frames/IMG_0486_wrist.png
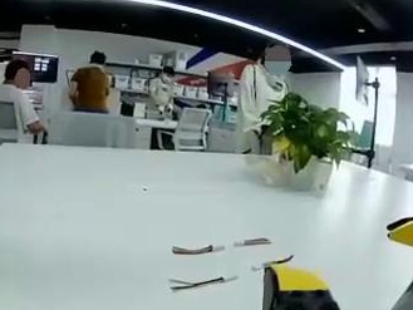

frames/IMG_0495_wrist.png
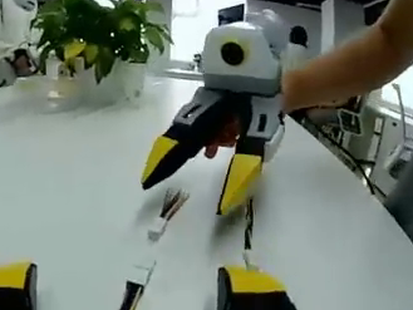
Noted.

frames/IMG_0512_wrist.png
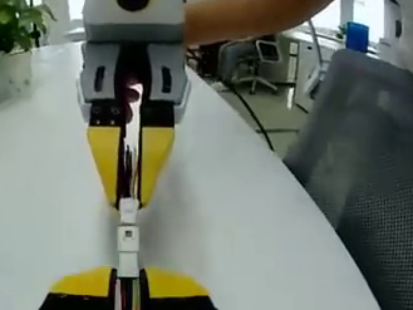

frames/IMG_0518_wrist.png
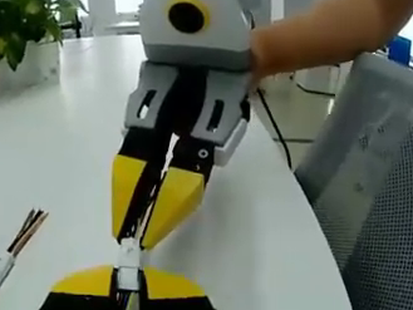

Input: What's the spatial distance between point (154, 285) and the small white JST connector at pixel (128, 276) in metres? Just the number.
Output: 0.03
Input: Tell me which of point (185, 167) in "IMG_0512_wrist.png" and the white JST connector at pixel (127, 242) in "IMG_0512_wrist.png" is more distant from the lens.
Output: point (185, 167) in "IMG_0512_wrist.png"
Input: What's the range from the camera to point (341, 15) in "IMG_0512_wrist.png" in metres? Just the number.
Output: 4.38
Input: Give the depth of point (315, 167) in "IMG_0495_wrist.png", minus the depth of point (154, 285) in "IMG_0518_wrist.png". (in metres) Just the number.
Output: 0.31
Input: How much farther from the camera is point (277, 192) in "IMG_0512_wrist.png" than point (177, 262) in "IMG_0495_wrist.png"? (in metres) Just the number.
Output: 0.13
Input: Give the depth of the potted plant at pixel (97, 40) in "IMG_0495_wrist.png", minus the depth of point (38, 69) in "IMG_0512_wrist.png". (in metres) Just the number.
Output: -0.27
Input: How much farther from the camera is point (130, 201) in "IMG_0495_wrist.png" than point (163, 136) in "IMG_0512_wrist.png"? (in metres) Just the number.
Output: 0.07
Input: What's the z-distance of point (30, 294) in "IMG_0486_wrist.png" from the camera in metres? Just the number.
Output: 0.22
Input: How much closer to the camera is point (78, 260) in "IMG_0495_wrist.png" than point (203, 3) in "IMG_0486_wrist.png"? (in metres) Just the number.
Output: 3.70
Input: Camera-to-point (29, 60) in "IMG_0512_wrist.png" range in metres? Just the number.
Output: 0.52
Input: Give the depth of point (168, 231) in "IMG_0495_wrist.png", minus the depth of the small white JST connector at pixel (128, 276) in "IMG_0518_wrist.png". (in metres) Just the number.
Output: 0.08
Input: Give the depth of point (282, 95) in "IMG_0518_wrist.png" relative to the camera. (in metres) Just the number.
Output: 3.25
